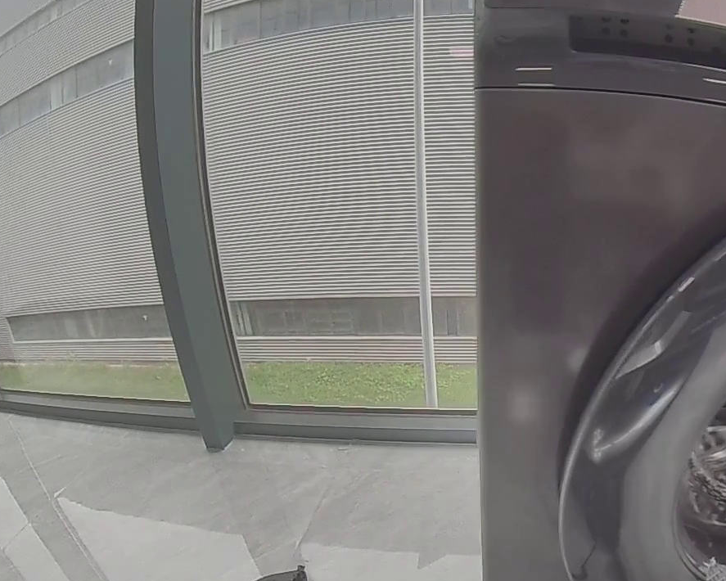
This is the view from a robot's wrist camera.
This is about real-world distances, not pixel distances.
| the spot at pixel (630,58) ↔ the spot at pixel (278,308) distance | 42.5 inches. |
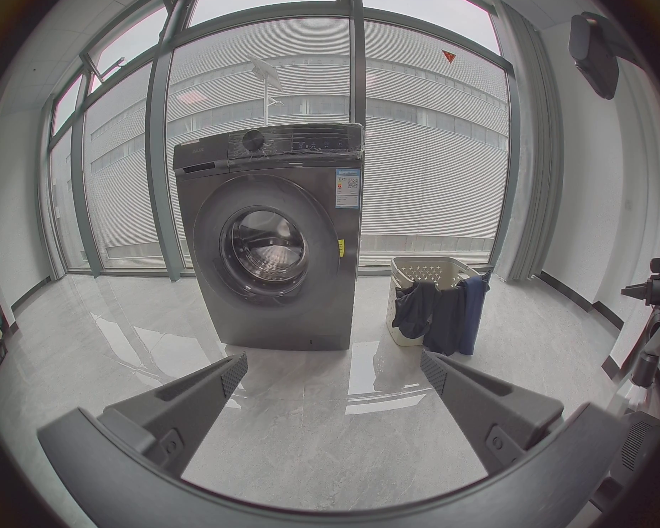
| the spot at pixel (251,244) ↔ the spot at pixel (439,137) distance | 57.6 inches. |
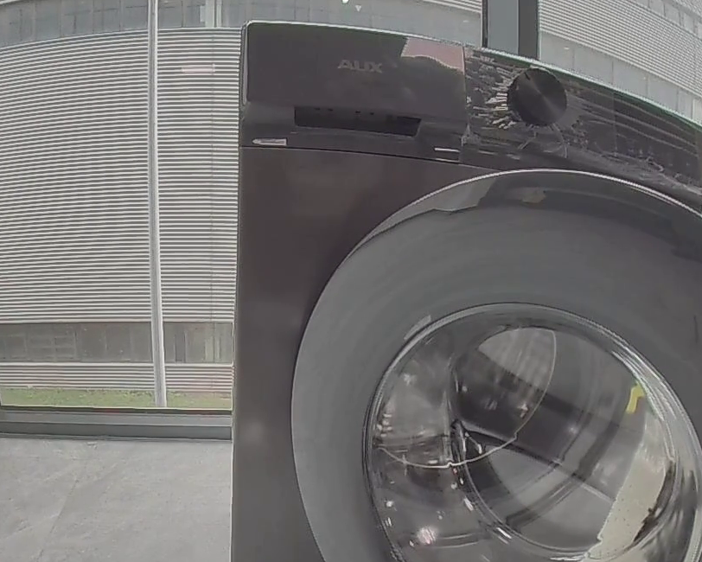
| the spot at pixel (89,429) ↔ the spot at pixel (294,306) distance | 39.1 inches. |
